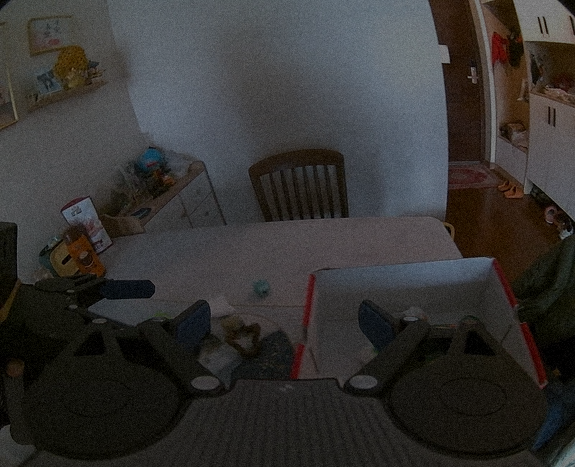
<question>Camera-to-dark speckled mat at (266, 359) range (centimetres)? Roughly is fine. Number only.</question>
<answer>39</answer>
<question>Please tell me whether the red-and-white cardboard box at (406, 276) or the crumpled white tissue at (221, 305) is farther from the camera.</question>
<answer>crumpled white tissue</answer>
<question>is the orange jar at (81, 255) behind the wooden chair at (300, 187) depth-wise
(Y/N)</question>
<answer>N</answer>
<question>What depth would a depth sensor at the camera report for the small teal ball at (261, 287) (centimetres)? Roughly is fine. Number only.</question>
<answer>51</answer>
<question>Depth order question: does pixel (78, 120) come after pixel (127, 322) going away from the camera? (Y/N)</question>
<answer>Y</answer>
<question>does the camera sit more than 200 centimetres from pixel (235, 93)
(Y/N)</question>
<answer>N</answer>
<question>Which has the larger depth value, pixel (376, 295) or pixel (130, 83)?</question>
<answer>pixel (130, 83)</answer>
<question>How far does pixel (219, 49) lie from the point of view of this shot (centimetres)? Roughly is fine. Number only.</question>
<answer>103</answer>
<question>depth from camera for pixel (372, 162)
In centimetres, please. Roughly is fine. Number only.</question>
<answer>124</answer>
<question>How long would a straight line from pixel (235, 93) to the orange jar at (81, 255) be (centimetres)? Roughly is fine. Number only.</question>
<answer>99</answer>
